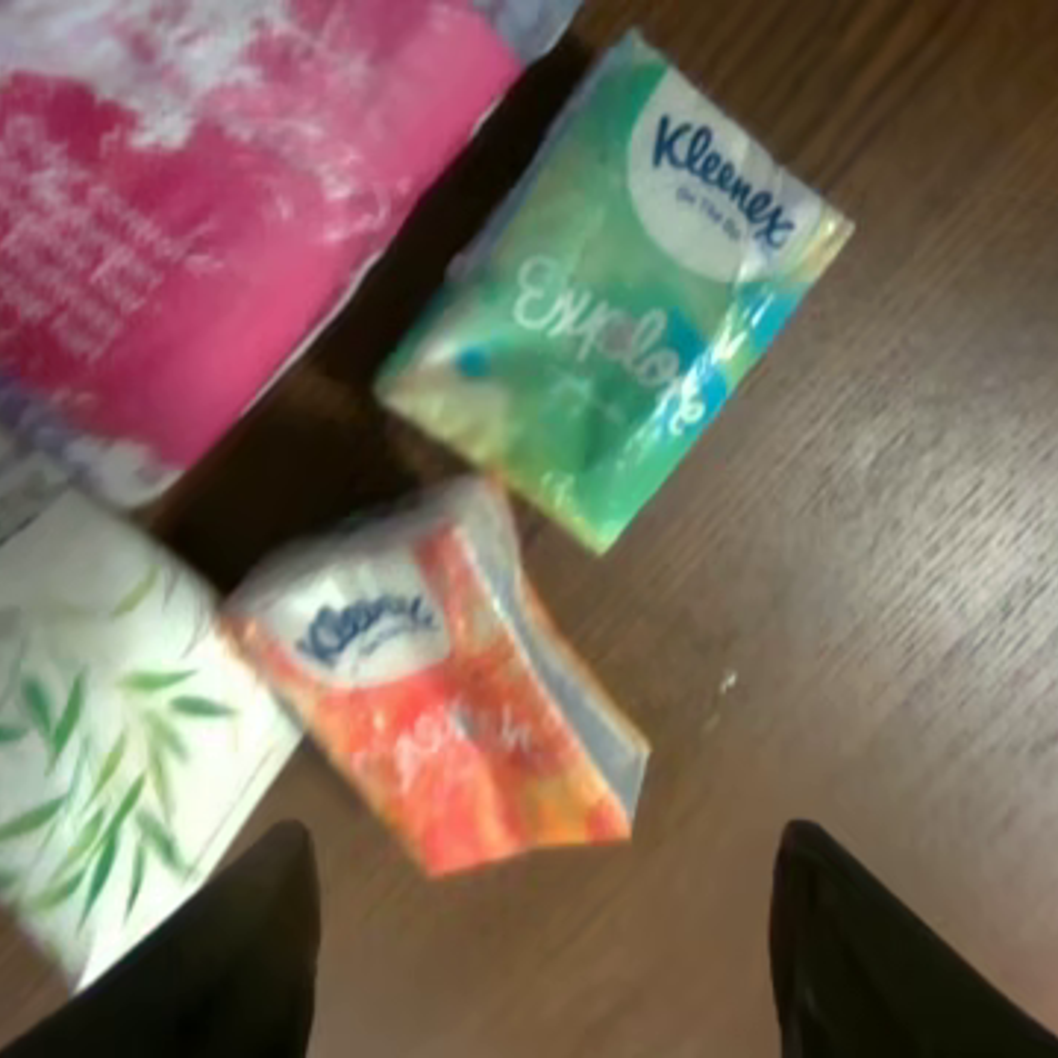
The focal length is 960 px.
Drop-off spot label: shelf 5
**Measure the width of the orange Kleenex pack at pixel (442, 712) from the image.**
0.051 metres.

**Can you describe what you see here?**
Two small Kleenex tissue packs lie on a dark wooden surface beside a large pink package and a white one with a leaf pattern, with two dark gripper fingers at the bottom.

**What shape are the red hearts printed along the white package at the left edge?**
They're green leaves, not red hearts.

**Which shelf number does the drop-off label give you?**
The label gives shelf 5.

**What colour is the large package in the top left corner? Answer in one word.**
Pink

